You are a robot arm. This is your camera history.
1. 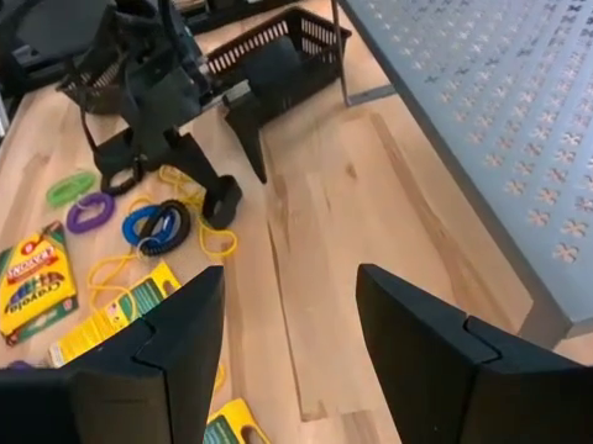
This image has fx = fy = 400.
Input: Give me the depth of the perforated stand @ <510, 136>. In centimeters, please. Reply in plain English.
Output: The camera is separated from the perforated stand @ <510, 136> by 18.2 centimeters.
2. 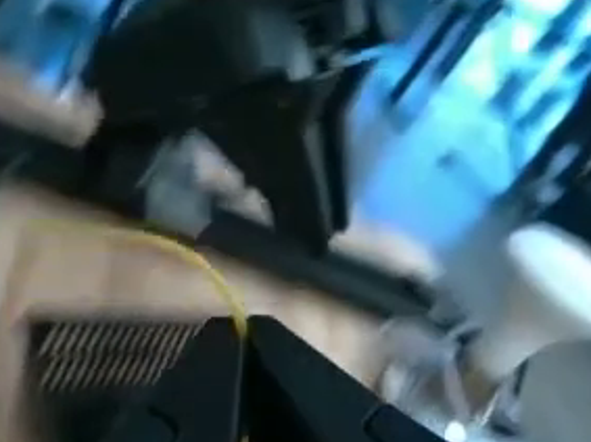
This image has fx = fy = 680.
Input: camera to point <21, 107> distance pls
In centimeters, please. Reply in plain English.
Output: The z-distance from the camera to point <21, 107> is 59.7 centimeters.
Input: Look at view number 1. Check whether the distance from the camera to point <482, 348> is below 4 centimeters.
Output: nope
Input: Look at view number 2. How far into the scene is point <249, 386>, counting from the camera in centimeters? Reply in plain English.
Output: Point <249, 386> lies at roughly 9.0 centimeters from the camera.
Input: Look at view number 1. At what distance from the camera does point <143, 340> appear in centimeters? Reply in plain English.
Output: Relative to the camera, point <143, 340> sits at a depth of 6.3 centimeters.
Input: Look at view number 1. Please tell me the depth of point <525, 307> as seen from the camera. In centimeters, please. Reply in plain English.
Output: The estimated depth of point <525, 307> from the camera is 27.1 centimeters.
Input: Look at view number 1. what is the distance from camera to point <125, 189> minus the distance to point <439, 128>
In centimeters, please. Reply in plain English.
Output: Taking point <439, 128> as the reference, point <125, 189> is farther away by 22.2 centimeters.
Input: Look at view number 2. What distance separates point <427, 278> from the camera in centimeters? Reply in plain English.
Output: From where the picture was taken, point <427, 278> is about 72.3 centimeters away.
